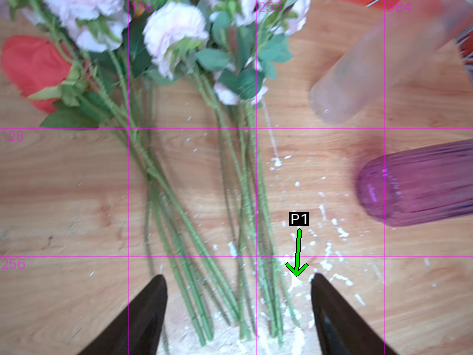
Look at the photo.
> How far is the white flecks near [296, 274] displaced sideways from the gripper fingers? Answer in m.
0.084 right
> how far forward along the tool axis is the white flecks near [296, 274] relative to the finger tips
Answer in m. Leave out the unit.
0.127
